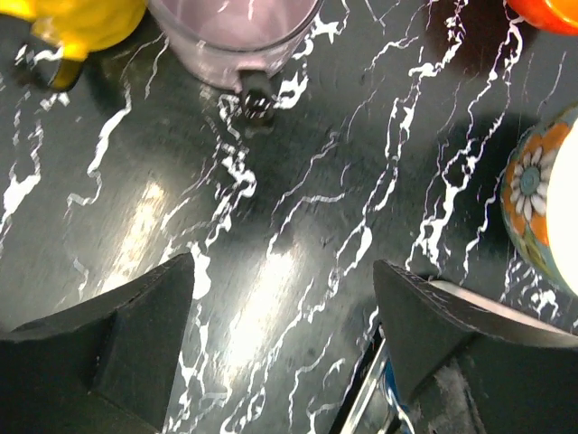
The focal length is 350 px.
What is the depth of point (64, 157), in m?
0.23
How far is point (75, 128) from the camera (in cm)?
22.8
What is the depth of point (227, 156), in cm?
24.7
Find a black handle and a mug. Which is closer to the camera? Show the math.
Black handle: at (257, 101), depth ≈ 17.3 cm
Mug: at (540, 175), depth ≈ 21.5 cm
Comparison: 17.3 < 21.5
Closer: black handle
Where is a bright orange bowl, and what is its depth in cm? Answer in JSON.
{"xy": [553, 15], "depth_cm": 21.9}
